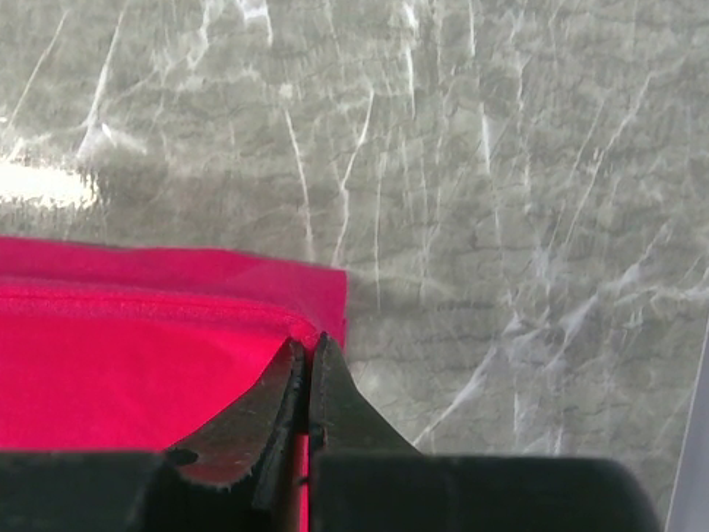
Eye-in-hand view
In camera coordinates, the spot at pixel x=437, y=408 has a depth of 9.1 inches.
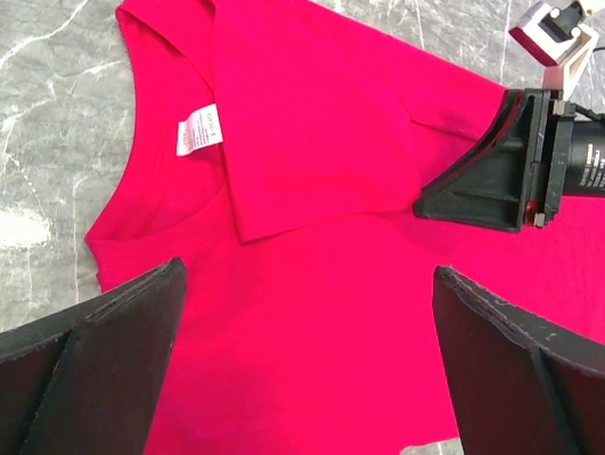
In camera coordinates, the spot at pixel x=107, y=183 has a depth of 11.1 inches.
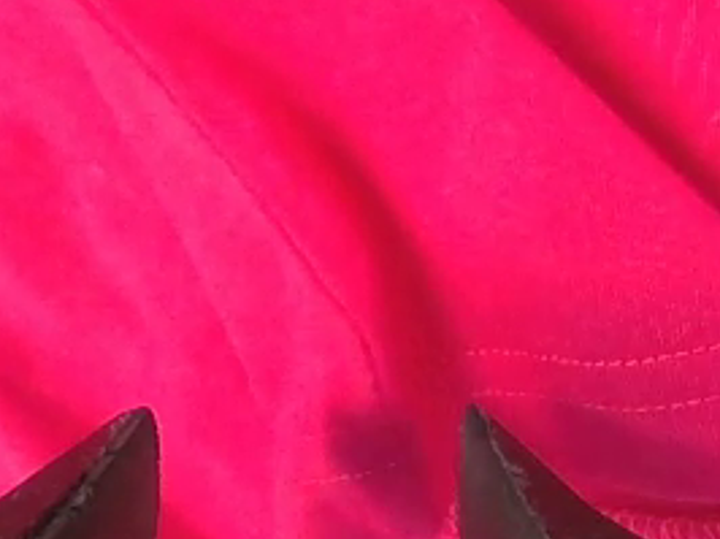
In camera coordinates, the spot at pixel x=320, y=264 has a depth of 6.6 inches.
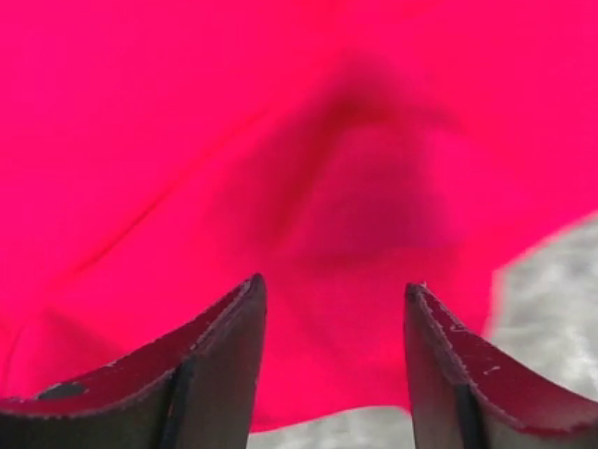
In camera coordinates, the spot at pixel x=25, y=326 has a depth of 8.0 inches.
